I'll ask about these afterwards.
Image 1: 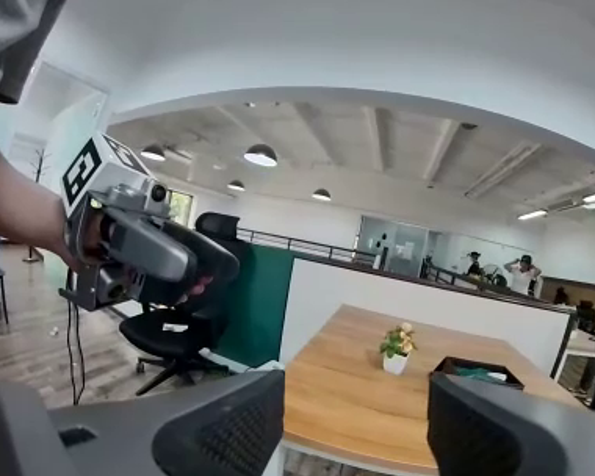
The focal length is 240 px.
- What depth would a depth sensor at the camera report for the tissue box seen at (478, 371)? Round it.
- 0.5 metres
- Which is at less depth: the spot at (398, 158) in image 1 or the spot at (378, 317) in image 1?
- The spot at (378, 317) in image 1
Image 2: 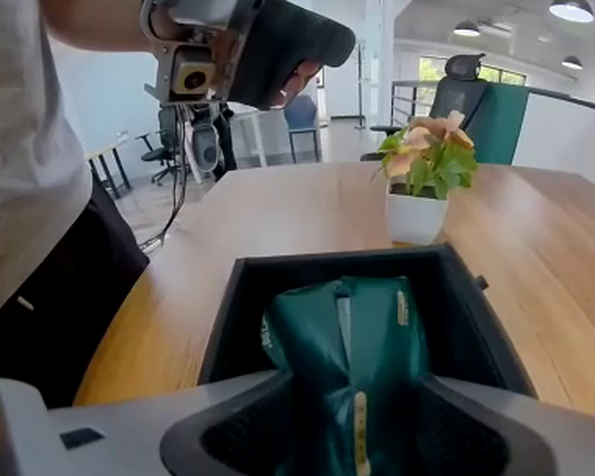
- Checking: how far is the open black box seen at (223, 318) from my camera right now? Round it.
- 0.1 metres
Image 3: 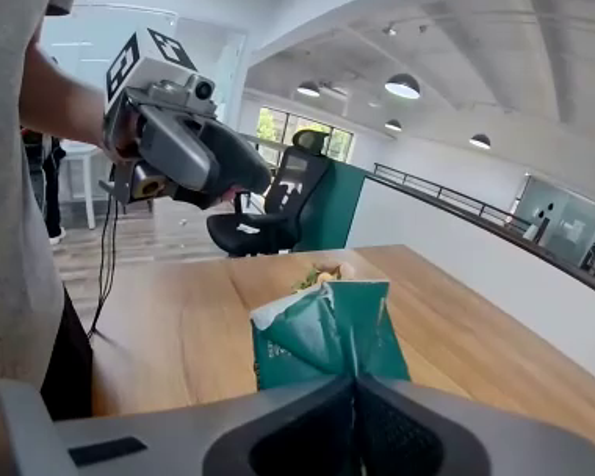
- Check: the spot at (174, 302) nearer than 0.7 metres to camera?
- Yes
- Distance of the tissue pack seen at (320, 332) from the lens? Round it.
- 0.1 metres
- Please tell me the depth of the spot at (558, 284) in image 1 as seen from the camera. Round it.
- 3.4 metres
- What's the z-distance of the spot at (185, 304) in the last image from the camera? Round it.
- 0.4 metres
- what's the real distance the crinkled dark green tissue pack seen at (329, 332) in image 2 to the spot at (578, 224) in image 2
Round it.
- 0.5 metres
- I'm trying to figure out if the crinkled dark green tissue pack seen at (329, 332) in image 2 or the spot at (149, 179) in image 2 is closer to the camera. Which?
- The crinkled dark green tissue pack seen at (329, 332) in image 2
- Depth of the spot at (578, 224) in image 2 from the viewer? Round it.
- 0.2 metres
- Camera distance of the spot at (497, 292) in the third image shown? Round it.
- 0.6 metres
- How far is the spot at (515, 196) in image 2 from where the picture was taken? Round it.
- 0.3 metres
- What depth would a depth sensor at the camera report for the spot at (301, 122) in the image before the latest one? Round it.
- 2.8 metres
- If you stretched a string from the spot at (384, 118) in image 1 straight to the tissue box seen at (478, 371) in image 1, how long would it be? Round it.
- 4.7 metres
